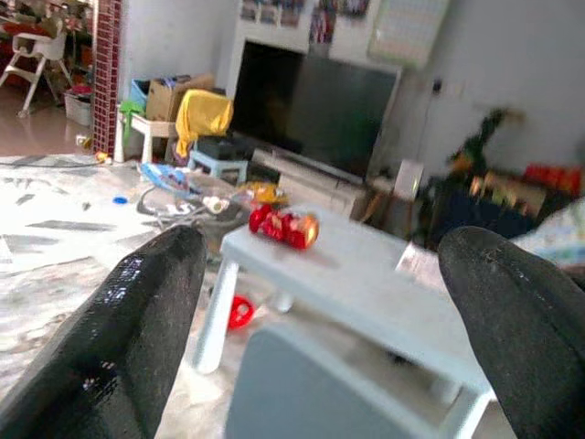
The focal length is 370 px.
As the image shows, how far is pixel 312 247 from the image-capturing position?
1.037 metres

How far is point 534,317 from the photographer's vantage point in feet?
0.220

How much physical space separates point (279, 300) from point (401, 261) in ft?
1.906

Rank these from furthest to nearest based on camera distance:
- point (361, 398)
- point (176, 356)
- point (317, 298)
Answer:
point (317, 298), point (361, 398), point (176, 356)

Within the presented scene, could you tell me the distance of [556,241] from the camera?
1.202 meters

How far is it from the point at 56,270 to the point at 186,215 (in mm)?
728

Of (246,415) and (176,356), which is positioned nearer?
(176,356)

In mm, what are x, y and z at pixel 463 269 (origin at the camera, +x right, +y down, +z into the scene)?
(41, 13, 89)

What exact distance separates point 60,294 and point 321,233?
934 millimetres

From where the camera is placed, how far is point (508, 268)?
74mm

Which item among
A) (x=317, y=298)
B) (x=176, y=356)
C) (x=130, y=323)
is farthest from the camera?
(x=317, y=298)

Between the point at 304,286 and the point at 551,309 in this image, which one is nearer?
the point at 551,309

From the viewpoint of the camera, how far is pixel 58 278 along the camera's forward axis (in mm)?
1366

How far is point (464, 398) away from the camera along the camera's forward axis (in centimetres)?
77.1

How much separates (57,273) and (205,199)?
616 mm

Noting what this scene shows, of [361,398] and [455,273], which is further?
[361,398]

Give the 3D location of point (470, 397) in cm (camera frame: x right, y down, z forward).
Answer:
(36.5, 37.4, 75.9)

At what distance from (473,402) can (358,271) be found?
1.239 ft

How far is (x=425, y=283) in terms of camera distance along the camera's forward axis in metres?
0.994

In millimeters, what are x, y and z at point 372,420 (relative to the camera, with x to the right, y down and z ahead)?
(75, 194, 349)

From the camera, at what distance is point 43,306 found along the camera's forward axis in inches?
48.18

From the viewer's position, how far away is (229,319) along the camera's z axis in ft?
4.203

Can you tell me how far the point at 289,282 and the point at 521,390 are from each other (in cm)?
81.8
